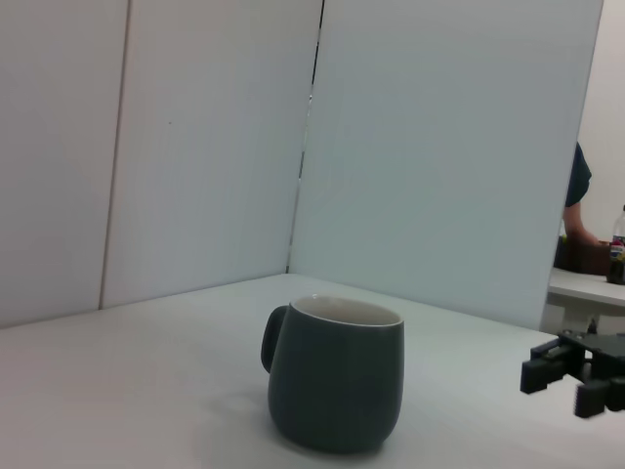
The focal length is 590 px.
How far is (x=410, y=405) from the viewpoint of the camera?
498 millimetres

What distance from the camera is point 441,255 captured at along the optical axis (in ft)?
3.024

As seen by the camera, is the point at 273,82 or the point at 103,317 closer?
the point at 103,317

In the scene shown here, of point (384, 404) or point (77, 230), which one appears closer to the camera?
point (384, 404)

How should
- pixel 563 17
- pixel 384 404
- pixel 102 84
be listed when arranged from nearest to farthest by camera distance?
pixel 384 404 < pixel 102 84 < pixel 563 17

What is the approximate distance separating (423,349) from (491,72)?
0.436 metres

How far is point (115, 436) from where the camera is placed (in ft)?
1.245

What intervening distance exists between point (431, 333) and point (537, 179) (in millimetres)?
288

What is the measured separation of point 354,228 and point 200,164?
0.321 m

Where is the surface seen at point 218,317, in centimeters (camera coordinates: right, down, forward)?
(-10.1, 9.3, 68.8)

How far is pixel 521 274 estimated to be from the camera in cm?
87.5

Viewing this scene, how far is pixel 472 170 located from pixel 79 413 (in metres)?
0.666

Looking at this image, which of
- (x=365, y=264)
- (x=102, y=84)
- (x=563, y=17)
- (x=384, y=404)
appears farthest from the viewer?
(x=365, y=264)

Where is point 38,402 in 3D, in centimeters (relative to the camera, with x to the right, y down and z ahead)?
(-18.4, 11.4, 41.3)

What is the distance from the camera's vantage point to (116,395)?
441 millimetres

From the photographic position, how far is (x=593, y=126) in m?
2.168

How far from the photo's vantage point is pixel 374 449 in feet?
1.334

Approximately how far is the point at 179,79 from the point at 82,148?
15.9 centimetres

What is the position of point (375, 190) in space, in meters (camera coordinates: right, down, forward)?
(0.112, -0.076, 0.958)

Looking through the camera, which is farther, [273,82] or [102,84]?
[273,82]

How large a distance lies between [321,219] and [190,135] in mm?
337

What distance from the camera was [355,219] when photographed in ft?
3.204

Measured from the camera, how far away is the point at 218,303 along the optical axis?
0.755m
